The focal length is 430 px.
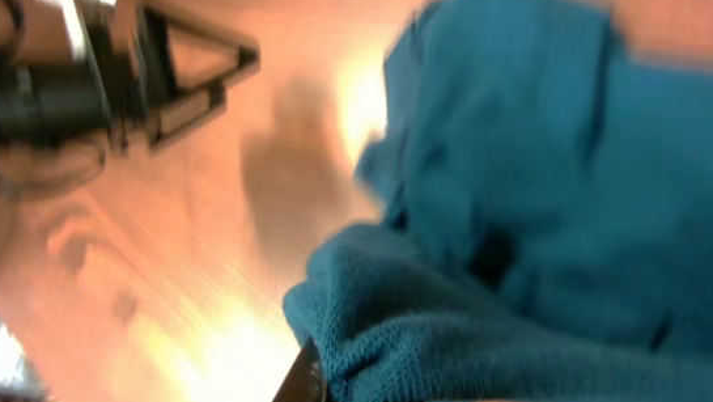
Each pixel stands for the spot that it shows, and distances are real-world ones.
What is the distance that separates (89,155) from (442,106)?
0.490m

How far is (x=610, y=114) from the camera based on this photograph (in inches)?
9.95

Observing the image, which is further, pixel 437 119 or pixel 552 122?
pixel 437 119

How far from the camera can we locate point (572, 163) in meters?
0.260

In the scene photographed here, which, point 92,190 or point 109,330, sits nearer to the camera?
point 109,330

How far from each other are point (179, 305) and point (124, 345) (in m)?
0.096

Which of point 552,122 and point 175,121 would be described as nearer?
point 552,122

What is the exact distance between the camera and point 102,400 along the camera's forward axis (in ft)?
1.549

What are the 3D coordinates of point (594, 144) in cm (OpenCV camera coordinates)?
(14.4, -3.4, 25.6)

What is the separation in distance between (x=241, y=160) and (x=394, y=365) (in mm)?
376

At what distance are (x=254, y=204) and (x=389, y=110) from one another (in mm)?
161

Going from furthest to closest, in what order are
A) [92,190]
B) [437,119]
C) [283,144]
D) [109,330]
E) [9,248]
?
[9,248] → [92,190] → [109,330] → [283,144] → [437,119]

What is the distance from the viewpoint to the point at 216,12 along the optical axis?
0.476 meters

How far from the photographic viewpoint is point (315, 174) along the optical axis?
37.8cm

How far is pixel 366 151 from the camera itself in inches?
13.14

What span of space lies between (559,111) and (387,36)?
0.553 ft

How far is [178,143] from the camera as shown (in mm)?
473

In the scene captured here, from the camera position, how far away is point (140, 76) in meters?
0.234

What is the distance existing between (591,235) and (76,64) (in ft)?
1.073

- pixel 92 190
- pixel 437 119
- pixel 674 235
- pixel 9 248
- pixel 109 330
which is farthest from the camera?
pixel 9 248

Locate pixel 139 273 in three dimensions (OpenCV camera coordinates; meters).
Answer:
(-0.243, 0.081, 0.473)

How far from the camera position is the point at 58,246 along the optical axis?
1.828 ft

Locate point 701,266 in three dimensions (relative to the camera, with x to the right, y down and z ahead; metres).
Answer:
(0.189, 0.036, 0.231)
